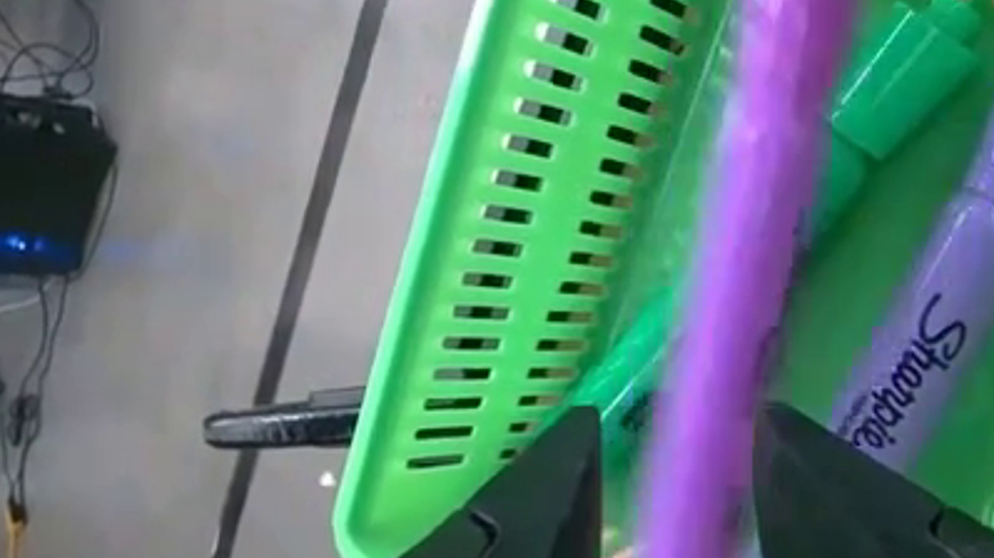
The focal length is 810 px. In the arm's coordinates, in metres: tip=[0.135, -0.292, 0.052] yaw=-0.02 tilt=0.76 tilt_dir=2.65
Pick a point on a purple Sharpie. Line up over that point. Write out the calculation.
Purple Sharpie: pixel (950, 292)
Spot straight below the gripper: (836, 391)
Error right in the image ~ 0.020 m
Error up in the image ~ 0.018 m
Image right, in the arm's axes = (cos(yaw), sin(yaw)) = (cos(-0.02), sin(-0.02)) = (1.000, -0.020)
Image up, in the arm's axes = (-sin(yaw), cos(yaw)) = (0.020, 1.000)
Move = error right * image right + error up * image up = 0.020 * (1.000, -0.020) + 0.018 * (0.020, 1.000) = (0.020, 0.018) m
Target = tip + move = (0.135, -0.292) + (0.020, 0.018) = (0.155, -0.274) m
Distance to move = sqrt(0.020**2 + 0.018**2) = 0.027 m
Already lined up (within 0.02 m)? 0.027 >= 0.02, so no
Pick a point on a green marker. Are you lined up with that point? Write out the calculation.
Green marker: pixel (890, 85)
Spot straight below the gripper: (836, 391)
Error right in the image ~ 0.008 m
Error up in the image ~ 0.054 m
Image right, in the arm's axes = (cos(yaw), sin(yaw)) = (cos(-0.02), sin(-0.02)) = (1.000, -0.020)
Image up, in the arm's axes = (-sin(yaw), cos(yaw)) = (0.020, 1.000)
Move = error right * image right + error up * image up = 0.008 * (1.000, -0.020) + 0.054 * (0.020, 1.000) = (0.009, 0.054) m
Target = tip + move = (0.135, -0.292) + (0.009, 0.054) = (0.144, -0.238) m
Distance to move = sqrt(0.009**2 + 0.054**2) = 0.055 m
Lined up (within 0.02 m)? 0.055 >= 0.02, so no
